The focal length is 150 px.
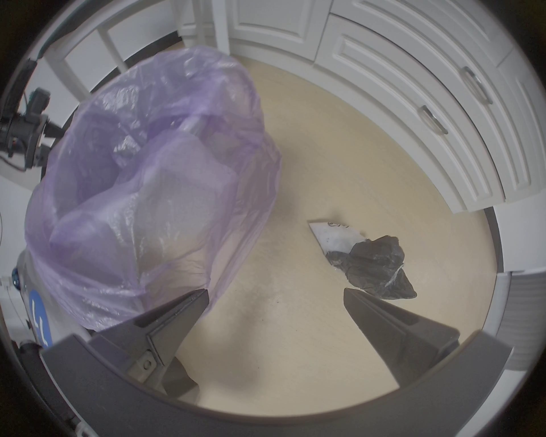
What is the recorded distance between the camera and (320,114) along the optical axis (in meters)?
0.38

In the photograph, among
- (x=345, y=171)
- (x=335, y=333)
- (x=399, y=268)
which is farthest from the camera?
(x=345, y=171)

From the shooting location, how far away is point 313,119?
1.214 ft

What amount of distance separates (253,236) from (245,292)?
11.5cm

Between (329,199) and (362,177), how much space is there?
0.422 feet

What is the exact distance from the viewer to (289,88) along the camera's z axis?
39.1 cm

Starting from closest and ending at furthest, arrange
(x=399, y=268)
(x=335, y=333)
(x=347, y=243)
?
(x=399, y=268), (x=347, y=243), (x=335, y=333)

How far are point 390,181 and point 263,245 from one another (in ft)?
1.32

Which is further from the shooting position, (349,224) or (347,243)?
(349,224)

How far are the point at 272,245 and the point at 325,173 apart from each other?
8.33 inches

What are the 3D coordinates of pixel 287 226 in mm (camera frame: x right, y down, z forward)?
(31, 15, 307)

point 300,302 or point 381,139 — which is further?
point 381,139

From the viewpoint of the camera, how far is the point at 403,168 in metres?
0.37

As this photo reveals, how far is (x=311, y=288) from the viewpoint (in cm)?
28.7

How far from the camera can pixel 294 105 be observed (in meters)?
0.38

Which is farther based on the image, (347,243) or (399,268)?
(347,243)

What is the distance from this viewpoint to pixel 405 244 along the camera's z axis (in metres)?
0.33

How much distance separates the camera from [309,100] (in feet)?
1.27

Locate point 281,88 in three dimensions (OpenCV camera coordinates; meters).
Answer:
(0.029, -0.433, 0.389)

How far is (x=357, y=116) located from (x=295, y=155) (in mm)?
301

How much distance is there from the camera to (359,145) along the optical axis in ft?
1.21

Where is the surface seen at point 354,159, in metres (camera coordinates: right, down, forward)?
(0.223, -0.163, 0.356)

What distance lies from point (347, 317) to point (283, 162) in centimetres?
39.4
